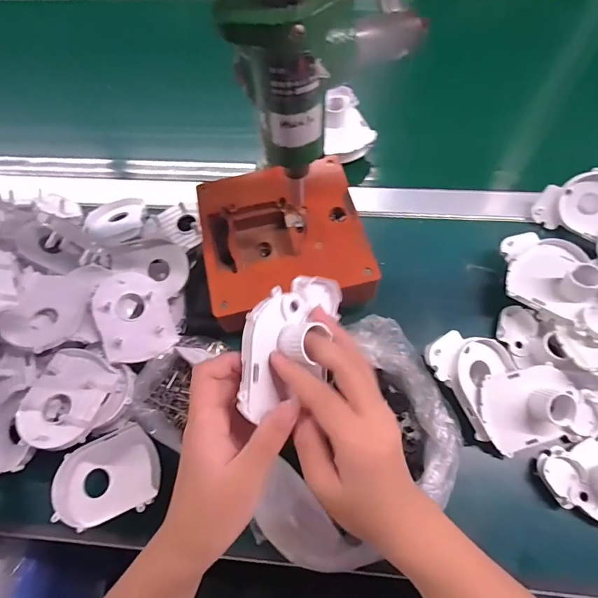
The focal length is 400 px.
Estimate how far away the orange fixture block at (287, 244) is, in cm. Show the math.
Edge pixels: (204, 264), (365, 231)
True span ≈ 16.3 cm
Span in the image = sqrt((365 - 204)^2 + (264 - 231)^2) = 164 px
Depth = focal length * true span / span in the image = 400 * 16.3 / 164 = 39.8 cm
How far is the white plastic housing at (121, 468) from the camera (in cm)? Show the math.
Edge pixels: (52, 507), (158, 456)
True span ≈ 10.2 cm
Span in the image = sqrt((158 - 52)^2 + (507 - 456)^2) = 118 px
Depth = focal length * true span / span in the image = 400 * 10.2 / 118 = 34.6 cm
